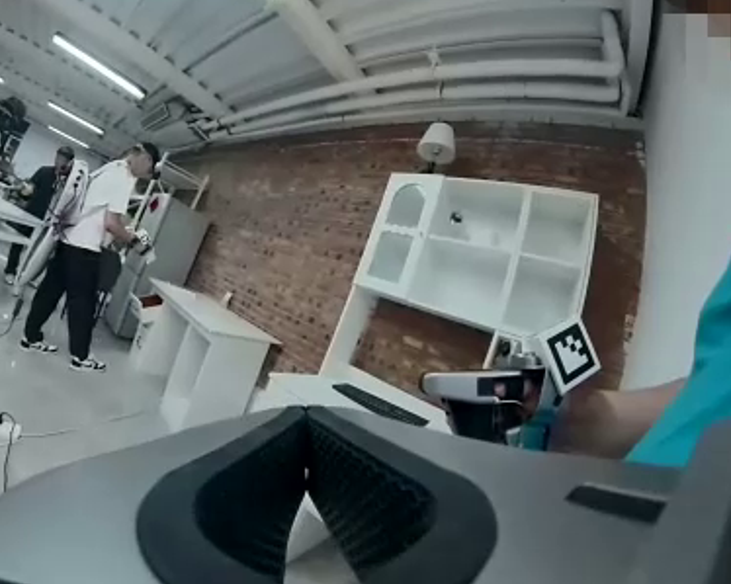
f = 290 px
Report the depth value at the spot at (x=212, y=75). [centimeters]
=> 232.0 cm.
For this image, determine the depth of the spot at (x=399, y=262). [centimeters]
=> 144.7 cm.
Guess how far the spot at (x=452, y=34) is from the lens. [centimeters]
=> 146.5 cm.
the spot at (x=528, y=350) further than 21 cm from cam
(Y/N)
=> Y.
